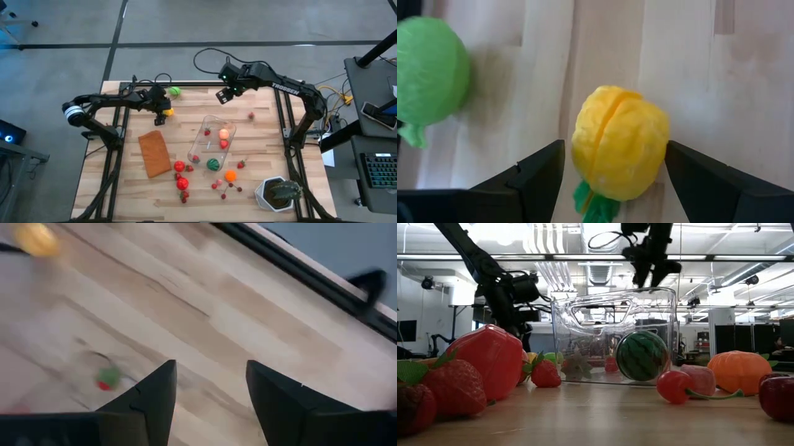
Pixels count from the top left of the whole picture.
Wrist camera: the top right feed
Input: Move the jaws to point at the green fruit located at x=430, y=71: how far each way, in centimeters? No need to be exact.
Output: left 11, then up 4
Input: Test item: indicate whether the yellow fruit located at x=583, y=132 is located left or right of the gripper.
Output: left
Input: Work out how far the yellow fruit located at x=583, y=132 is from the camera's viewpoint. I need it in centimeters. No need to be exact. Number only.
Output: 10
